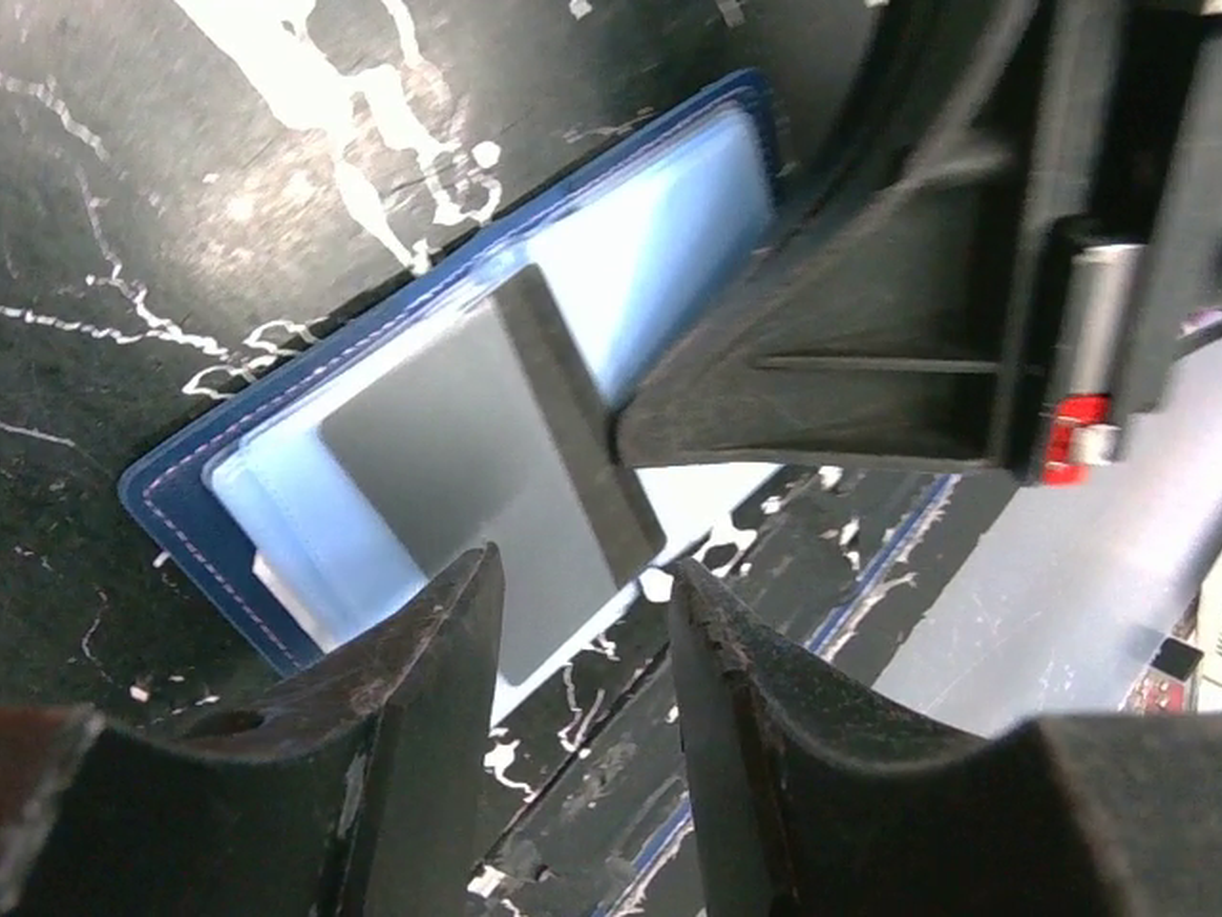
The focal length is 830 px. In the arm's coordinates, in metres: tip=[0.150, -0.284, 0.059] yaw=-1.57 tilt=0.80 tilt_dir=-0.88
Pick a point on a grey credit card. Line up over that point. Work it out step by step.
Grey credit card: at (468, 438)
Spot straight below the gripper: (481, 501)
Error right in the picture: about -0.002 m
Error up in the picture: about 0.015 m
Picture right, in the arm's axes = (cos(yaw), sin(yaw)) = (cos(-1.57), sin(-1.57)) = (0.001, -1.000)
Picture up, in the arm's axes = (-sin(yaw), cos(yaw)) = (1.000, 0.001)
Move = error right * picture right + error up * picture up = -0.002 * (0.001, -1.000) + 0.015 * (1.000, 0.001) = (0.015, 0.002) m
New position = tip + move = (0.150, -0.284) + (0.015, 0.002) = (0.165, -0.282) m
Length of the move = sqrt(0.015^2 + 0.002^2) = 0.015 m
Already lined up (within 0.02 m)? 0.015 < 0.02, so yes
